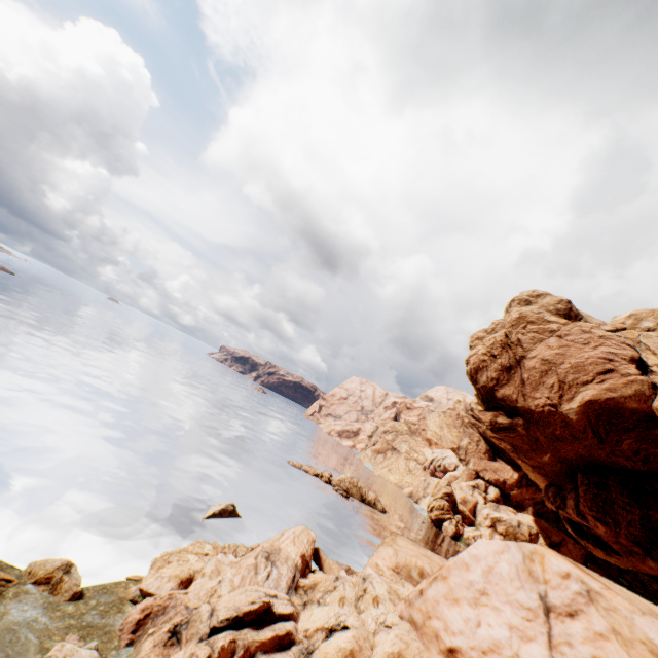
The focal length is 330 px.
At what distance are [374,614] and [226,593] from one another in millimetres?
5497

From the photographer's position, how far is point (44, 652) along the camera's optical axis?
35.5ft

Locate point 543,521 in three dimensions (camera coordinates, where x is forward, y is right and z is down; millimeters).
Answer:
(61719, 40214, 36163)

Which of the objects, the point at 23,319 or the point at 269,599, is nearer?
the point at 269,599

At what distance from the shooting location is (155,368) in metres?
77.2

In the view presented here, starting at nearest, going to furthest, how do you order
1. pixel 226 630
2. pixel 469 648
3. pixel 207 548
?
pixel 469 648
pixel 226 630
pixel 207 548

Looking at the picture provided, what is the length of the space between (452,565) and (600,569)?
72.5 metres

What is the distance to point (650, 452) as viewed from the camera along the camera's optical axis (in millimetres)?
29844

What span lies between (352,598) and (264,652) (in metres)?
3.47

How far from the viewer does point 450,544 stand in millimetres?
53312

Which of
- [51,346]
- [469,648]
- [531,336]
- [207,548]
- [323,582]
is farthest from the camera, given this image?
[51,346]

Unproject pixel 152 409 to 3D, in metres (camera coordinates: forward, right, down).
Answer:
(44.88, -24.05, 11.01)

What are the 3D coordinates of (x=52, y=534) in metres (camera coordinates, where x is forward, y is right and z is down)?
(16.50, -13.84, 10.29)

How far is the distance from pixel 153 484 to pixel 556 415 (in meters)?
37.2

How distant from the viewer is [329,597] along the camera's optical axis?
1227 centimetres

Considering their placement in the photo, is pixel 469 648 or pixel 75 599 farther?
pixel 75 599

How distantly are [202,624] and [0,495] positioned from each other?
1472 centimetres

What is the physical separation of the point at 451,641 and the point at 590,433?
1193 inches

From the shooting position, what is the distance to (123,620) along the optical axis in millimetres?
12500

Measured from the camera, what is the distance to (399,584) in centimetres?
1290

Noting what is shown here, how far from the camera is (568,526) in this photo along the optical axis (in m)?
39.3

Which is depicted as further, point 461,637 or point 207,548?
point 207,548

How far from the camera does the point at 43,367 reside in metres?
39.8
